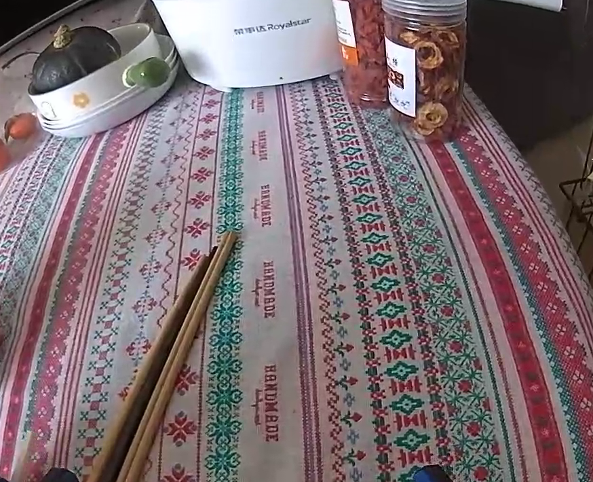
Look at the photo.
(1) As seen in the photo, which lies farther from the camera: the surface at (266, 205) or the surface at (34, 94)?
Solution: The surface at (34, 94)
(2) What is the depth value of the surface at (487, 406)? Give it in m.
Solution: 0.177 meters
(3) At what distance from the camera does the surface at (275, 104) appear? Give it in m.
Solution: 0.378 meters
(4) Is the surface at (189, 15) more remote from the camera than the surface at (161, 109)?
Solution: No
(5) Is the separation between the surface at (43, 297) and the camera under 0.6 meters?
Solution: Yes
